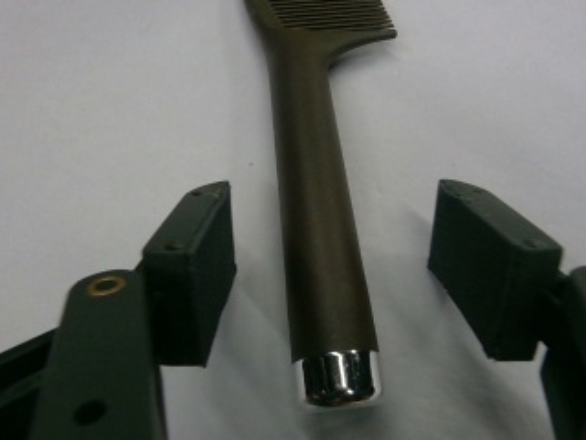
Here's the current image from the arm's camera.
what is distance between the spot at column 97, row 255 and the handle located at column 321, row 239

about 7.1 cm

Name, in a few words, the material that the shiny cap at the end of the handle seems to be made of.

Chrome or polished metal

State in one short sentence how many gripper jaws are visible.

There are two gripper jaws visible.

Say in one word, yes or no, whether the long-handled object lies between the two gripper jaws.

Yes

